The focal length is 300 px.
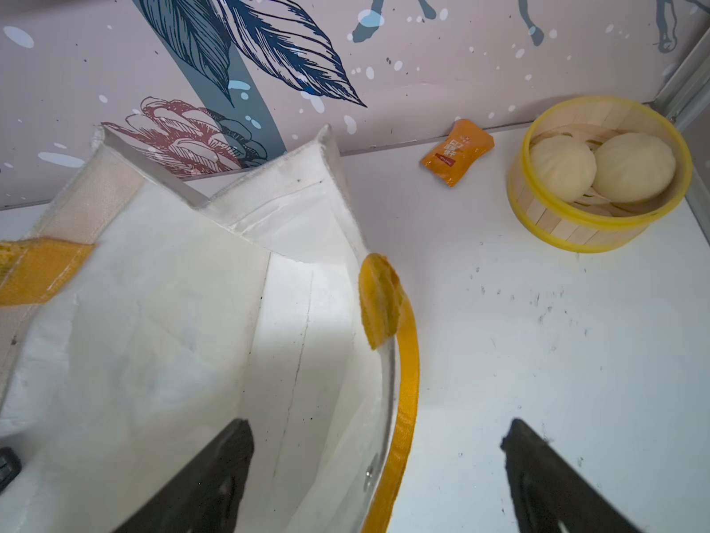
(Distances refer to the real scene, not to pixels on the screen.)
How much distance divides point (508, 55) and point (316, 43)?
25.8cm

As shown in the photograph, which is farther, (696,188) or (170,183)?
(696,188)

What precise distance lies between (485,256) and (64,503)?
41.1 cm

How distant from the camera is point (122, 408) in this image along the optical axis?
0.241 meters

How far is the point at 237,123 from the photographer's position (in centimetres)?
48.5

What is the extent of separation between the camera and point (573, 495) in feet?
0.216

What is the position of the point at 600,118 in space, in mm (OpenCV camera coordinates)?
(293, -164, 335)

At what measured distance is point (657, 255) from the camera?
0.319 meters

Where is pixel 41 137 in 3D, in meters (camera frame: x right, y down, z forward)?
(-0.495, -0.190, 0.505)

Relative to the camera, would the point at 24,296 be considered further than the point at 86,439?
No

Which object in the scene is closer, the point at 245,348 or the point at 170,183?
the point at 170,183

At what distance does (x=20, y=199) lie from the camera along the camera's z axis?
0.607 meters

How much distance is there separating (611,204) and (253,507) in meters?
0.495

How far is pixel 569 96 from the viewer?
0.431 metres

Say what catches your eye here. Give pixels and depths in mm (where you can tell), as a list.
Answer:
- pouch [154,345]: 263 mm
- orange sachet [456,152]: 409 mm
- bamboo steamer [546,221]: 329 mm
- yellow handle [407,392]

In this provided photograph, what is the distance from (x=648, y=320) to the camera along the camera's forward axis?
29.9 cm

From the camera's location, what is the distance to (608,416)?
27.9 centimetres

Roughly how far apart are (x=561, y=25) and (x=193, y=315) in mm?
535
